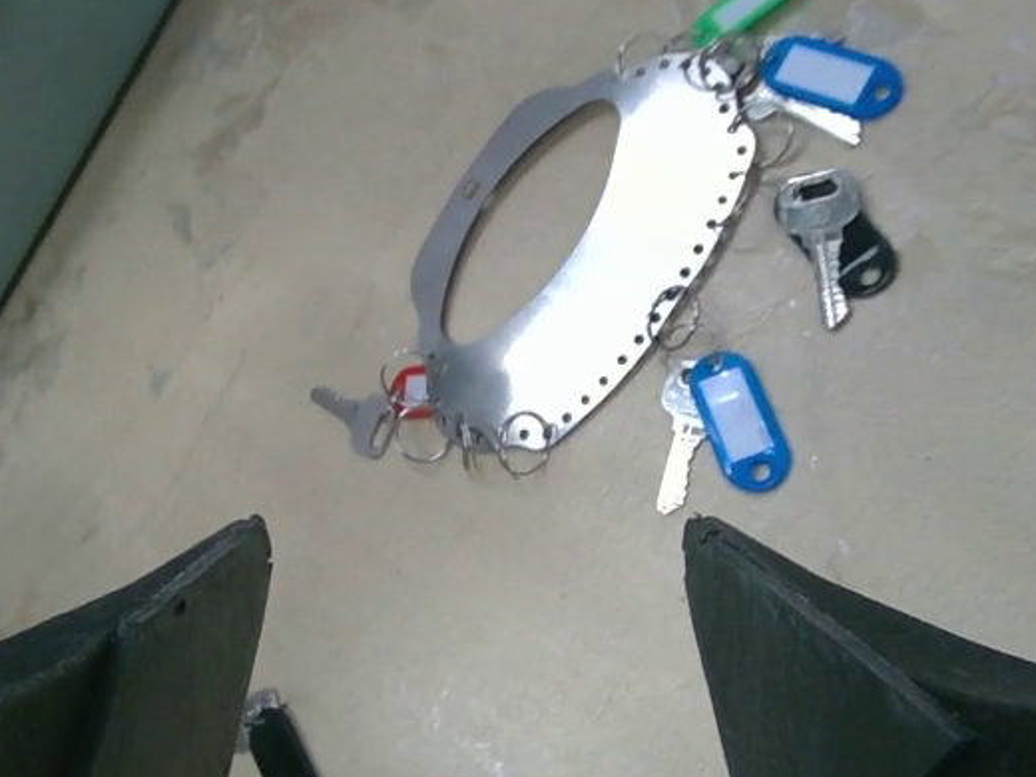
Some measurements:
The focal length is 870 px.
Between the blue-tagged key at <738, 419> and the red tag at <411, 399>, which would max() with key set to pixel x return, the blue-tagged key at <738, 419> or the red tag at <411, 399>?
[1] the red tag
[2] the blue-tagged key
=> 2
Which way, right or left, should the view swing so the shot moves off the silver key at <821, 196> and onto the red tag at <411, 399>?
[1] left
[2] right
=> 1
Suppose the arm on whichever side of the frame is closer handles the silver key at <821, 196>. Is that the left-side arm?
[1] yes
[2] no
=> 2
